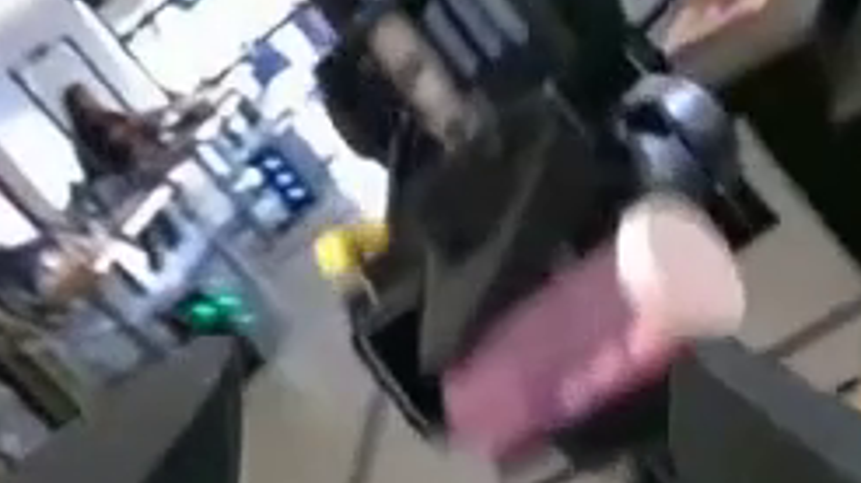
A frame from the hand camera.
The pink bottle — how wide is it in reality?
Answer: I'd put it at 3.3 centimetres.
What's the distance from my viewpoint to the pink bottle?
Answer: Estimated at 25.3 centimetres.
